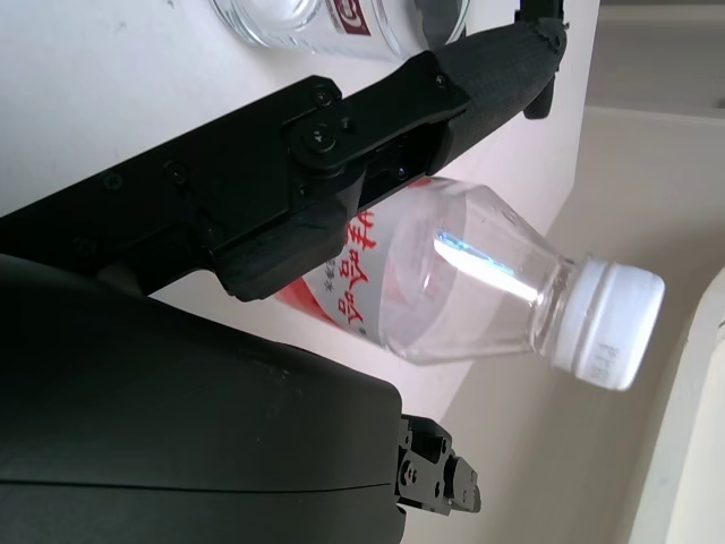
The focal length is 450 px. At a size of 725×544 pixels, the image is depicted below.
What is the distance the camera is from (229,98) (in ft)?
0.610

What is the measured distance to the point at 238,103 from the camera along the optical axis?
0.189 metres

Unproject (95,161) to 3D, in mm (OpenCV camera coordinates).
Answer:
(-96, -39, 154)

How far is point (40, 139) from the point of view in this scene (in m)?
0.139

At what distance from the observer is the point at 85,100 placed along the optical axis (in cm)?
14.5

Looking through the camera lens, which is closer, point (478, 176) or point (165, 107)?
point (165, 107)

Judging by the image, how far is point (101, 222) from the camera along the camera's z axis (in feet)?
0.222

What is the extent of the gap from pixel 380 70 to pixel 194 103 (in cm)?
12.4

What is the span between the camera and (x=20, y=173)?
0.138 m

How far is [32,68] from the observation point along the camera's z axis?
0.131 meters

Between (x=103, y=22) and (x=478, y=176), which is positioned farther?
(x=478, y=176)

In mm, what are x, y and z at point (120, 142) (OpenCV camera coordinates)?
(-90, -47, 158)

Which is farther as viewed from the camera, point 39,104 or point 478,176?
point 478,176

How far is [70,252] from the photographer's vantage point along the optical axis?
6.6cm

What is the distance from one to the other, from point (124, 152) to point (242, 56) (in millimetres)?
64

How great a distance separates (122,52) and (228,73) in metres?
0.042

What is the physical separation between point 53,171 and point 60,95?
0.079 ft

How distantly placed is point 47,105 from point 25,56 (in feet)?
0.046

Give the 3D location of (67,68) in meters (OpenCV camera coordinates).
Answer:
(-0.095, -0.064, 0.138)

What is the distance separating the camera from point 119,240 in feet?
0.224
